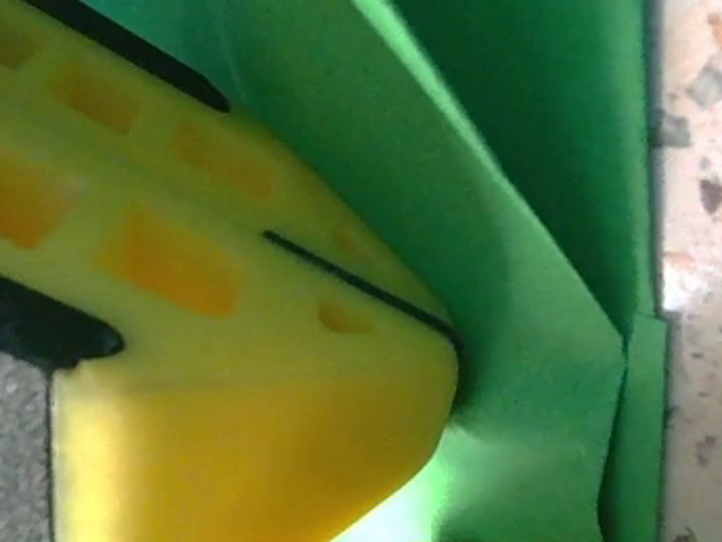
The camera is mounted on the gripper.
Depth order question: does pixel (147, 82) come after pixel (672, 189) going away from the camera?
yes
Is the separation between the small folded lip at (633, 427) and the camera under 4 centimetres?
no
Between pixel (268, 281) and pixel (300, 162), which is nearer the lens?
pixel (268, 281)
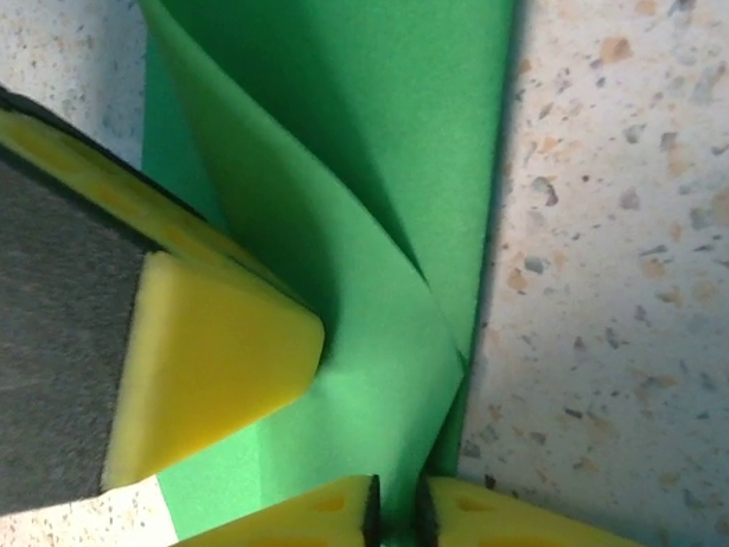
Depth order question: does the paper at (363, 170) come after pixel (49, 16) going away from the camera?
no
Is the separation between pixel (394, 146) and the camera under 20 centimetres?
yes
Between pixel (206, 56) and pixel (550, 192), which is nearer the lens?
pixel (550, 192)
